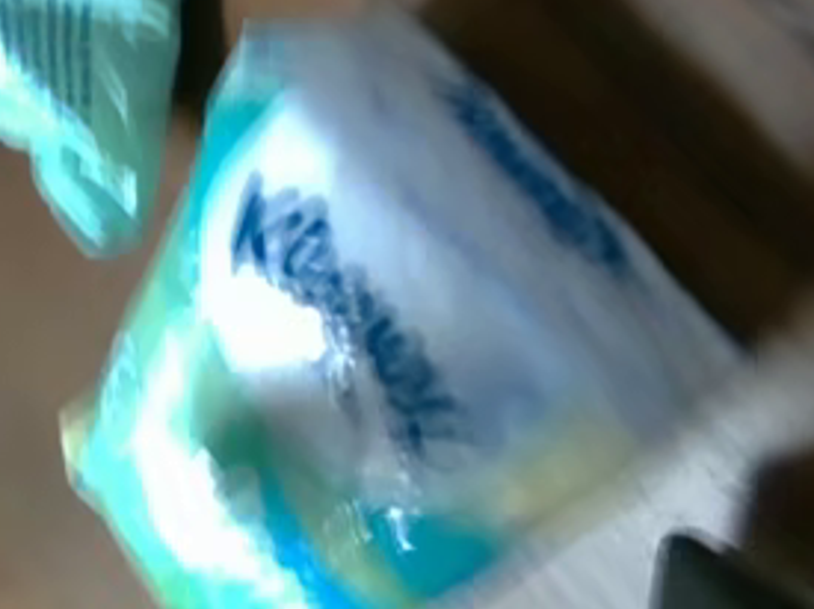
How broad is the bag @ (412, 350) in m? 0.05
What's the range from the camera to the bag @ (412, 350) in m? 0.08
